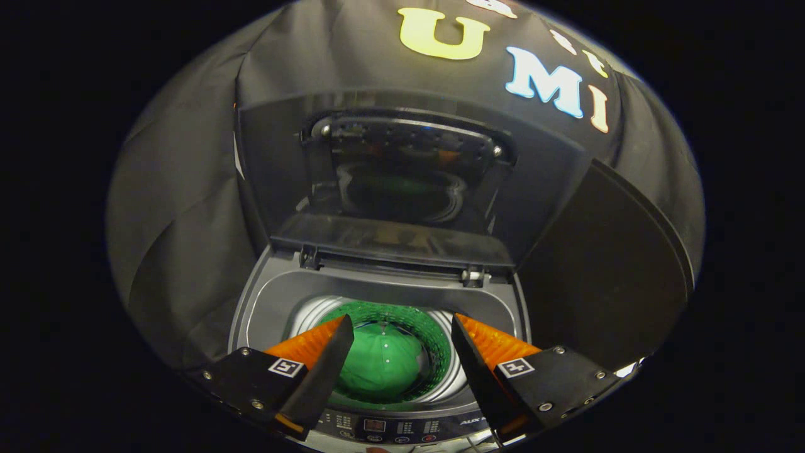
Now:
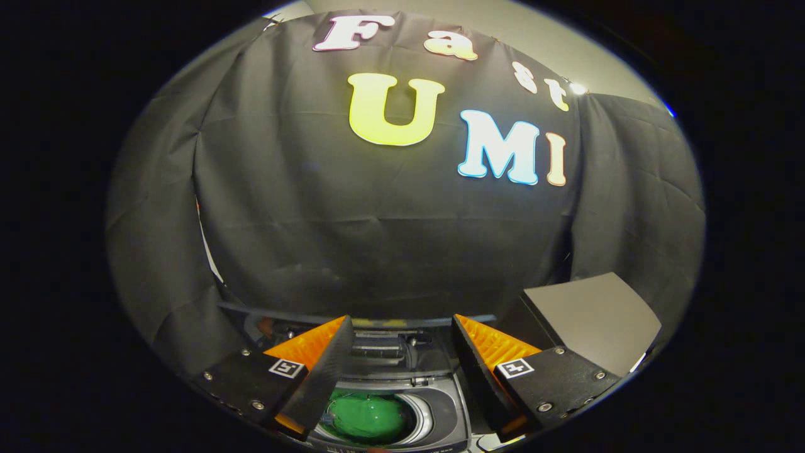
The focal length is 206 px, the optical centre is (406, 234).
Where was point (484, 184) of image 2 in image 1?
[531, 104]
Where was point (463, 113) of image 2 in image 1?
[508, 48]
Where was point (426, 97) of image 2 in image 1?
[473, 31]
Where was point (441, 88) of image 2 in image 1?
[487, 27]
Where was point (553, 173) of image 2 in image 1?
[597, 118]
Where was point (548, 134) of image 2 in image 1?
[590, 86]
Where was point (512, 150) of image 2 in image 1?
[557, 84]
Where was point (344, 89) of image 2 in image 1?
[395, 16]
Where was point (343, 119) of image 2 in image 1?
[394, 36]
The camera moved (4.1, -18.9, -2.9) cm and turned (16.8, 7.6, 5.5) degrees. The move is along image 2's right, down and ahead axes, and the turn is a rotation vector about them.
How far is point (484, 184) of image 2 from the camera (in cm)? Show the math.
In image 1: (531, 104)
Lens distortion: too large to triangulate
Depth by eye ~ 72.7 cm
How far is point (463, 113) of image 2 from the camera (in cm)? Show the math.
In image 1: (508, 48)
Lens distortion: too large to triangulate
Depth by eye ~ 61.1 cm
